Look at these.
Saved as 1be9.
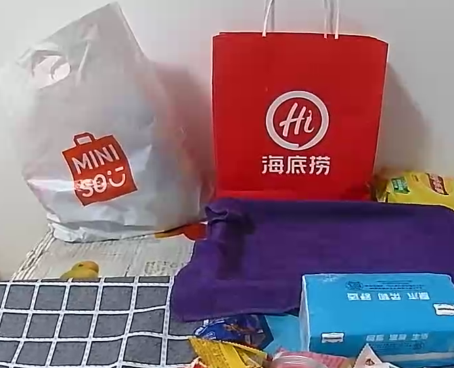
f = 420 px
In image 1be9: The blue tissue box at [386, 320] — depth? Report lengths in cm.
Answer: 31.9
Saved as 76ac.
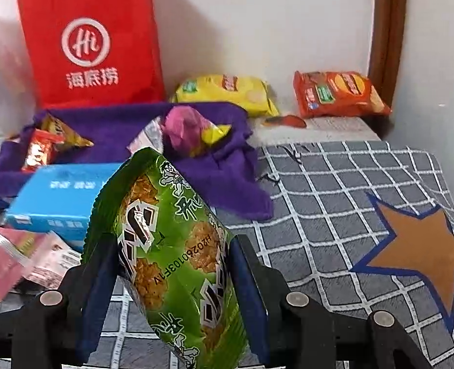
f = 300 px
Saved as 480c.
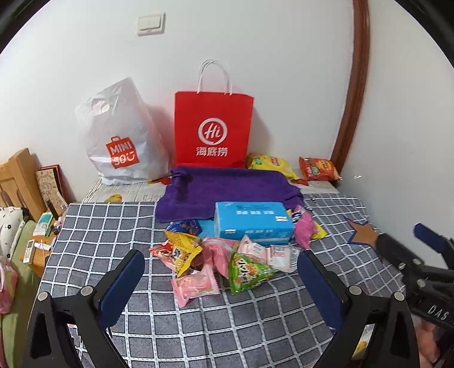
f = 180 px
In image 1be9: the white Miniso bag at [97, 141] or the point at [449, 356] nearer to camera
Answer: point at [449, 356]
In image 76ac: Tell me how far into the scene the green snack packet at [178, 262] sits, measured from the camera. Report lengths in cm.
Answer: 9.5
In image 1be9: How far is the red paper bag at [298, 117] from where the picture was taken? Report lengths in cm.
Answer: 55.3
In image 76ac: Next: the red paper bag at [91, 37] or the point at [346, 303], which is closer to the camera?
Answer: point at [346, 303]
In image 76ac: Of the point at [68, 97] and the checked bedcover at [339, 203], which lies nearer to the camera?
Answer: checked bedcover at [339, 203]
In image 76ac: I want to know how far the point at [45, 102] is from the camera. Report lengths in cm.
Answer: 46.0
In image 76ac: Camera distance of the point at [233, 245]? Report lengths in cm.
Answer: 11.0
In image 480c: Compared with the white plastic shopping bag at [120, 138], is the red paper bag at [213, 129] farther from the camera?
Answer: Yes
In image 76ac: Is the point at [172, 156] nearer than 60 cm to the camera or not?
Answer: Yes
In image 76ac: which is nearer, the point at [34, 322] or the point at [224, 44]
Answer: point at [34, 322]
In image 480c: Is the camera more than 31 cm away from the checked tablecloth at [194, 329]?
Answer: No
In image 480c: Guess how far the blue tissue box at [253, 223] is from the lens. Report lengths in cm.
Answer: 34.4
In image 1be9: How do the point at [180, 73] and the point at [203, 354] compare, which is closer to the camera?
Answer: point at [203, 354]
